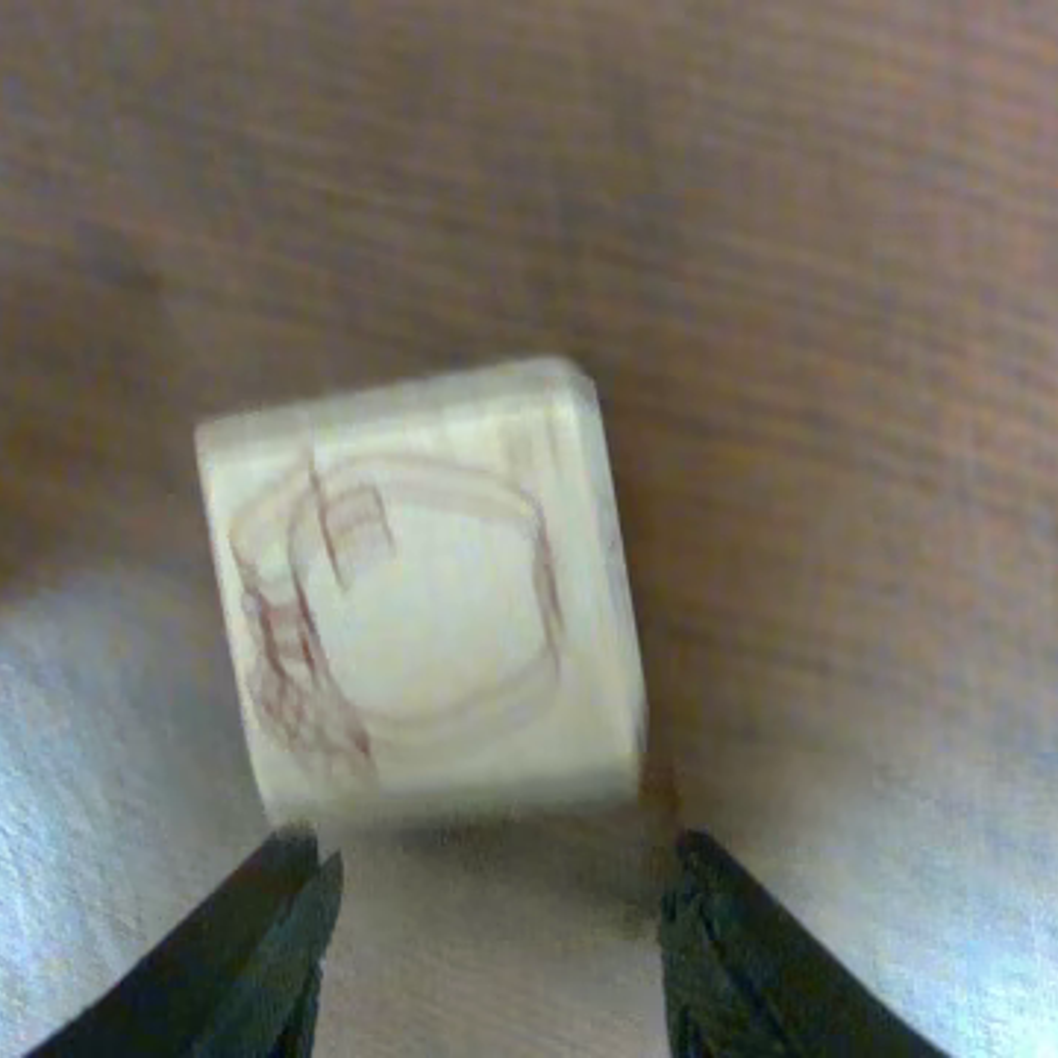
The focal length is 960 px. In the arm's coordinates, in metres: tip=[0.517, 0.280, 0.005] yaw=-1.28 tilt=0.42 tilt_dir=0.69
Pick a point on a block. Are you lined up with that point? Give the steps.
Block: at (415, 530)
Going straight down, the gripper lands at: (499, 848)
Offset right in the image ~ -0.001 m
Offset up in the image ~ 0.036 m
Image right, in the arm's axes = (cos(yaw), sin(yaw)) = (cos(-1.28), sin(-1.28)) = (0.287, -0.958)
Image up, in the arm's axes = (-sin(yaw), cos(yaw)) = (0.958, 0.287)
Move = offset right * image right + offset up * image up = -0.001 * (0.287, -0.958) + 0.036 * (0.958, 0.287) = (0.034, 0.011) m
New position = tip + move = (0.517, 0.280) + (0.034, 0.011) = (0.551, 0.291) m
Distance to move = sqrt(0.034**2 + 0.011**2) = 0.036 m
Lined up (within 0.02 m)? 0.036 >= 0.02, so no
